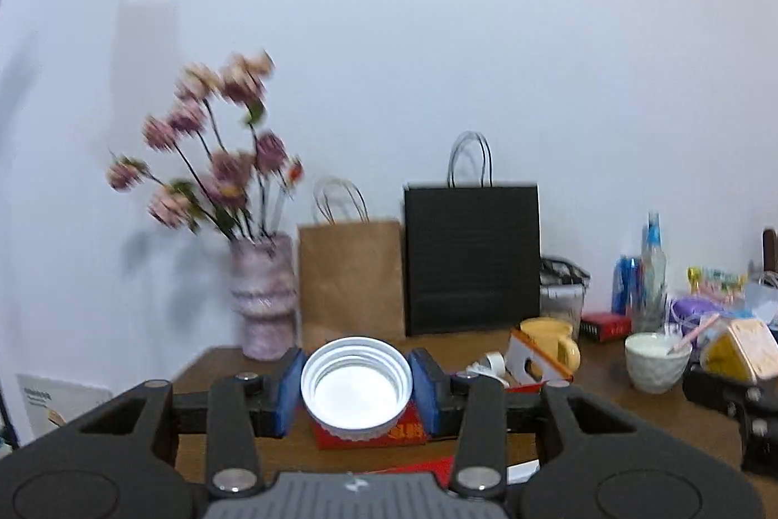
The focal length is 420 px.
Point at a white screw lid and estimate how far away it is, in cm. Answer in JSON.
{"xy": [355, 408], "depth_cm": 13.6}
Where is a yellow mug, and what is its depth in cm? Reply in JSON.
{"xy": [551, 338], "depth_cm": 62.5}
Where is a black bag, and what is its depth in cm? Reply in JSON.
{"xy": [472, 257], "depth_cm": 75.1}
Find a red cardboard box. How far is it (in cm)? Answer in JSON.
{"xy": [531, 366], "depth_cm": 59.2}
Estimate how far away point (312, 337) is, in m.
0.83
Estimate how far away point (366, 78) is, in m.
0.83
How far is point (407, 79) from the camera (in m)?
0.83
